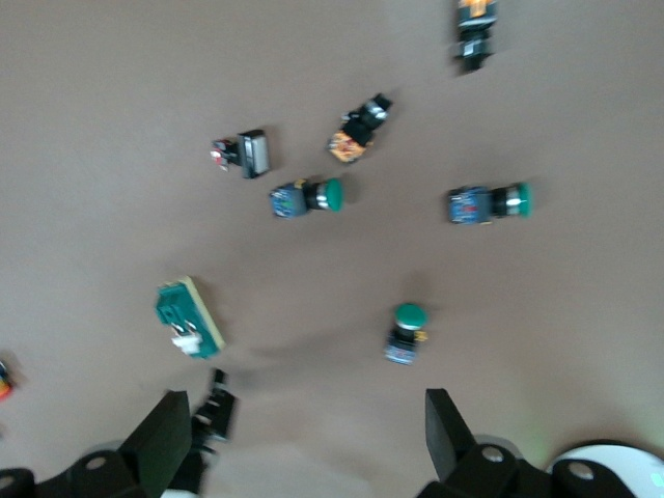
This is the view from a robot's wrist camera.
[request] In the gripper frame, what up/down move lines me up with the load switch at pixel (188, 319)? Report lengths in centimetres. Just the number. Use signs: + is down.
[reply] 7.8
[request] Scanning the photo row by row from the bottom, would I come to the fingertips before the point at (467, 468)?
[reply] no
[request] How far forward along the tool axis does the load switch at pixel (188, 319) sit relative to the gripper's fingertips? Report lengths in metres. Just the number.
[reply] 0.380
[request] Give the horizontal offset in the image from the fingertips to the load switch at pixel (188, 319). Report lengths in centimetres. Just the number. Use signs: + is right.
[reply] -18.6
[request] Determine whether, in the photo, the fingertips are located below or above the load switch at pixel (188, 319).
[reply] below
